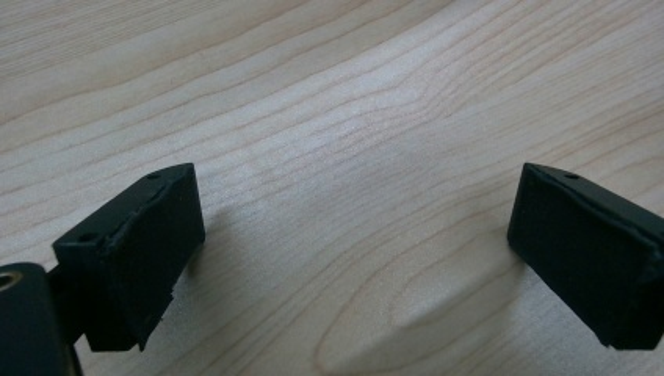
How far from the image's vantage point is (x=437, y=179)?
0.104 meters

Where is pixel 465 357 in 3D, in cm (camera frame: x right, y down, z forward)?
(3.3, 4.2, 8.5)

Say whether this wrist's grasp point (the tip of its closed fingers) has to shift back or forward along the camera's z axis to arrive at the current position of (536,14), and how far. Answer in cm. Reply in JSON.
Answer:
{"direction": "forward", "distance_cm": 2.2}

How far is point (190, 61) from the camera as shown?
12.1cm

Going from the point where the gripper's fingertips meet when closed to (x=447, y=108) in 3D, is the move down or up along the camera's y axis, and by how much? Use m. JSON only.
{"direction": "up", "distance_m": 0.029}

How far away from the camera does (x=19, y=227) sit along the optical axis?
97 mm

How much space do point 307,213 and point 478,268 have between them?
5.0 cm

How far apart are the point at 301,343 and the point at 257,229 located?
33 millimetres

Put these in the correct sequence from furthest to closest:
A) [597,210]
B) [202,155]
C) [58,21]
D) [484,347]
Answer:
[58,21] > [202,155] > [484,347] > [597,210]

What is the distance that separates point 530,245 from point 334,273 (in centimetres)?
4.9

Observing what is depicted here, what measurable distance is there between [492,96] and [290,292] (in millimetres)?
93

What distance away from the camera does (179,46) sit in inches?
4.90

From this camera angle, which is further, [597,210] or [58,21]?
[58,21]

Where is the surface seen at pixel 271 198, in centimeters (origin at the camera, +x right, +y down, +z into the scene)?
(-1.8, 0.3, 10.1)

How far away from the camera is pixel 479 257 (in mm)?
95

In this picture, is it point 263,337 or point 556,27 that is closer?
point 263,337

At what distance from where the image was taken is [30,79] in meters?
0.118

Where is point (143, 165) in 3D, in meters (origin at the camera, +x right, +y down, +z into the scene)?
(-0.059, -0.007, 0.105)

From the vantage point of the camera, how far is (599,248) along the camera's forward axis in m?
0.062

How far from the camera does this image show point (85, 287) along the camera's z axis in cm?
5.6

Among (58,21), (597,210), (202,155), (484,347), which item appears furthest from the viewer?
(58,21)

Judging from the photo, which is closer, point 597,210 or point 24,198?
point 597,210

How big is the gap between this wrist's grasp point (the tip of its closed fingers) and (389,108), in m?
0.030

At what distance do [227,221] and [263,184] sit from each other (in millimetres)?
15

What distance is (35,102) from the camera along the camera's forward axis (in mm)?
114

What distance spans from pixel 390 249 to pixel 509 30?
0.326 feet

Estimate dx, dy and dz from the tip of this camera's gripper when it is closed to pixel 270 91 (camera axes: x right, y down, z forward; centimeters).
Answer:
(-3.1, -3.5, 0.5)
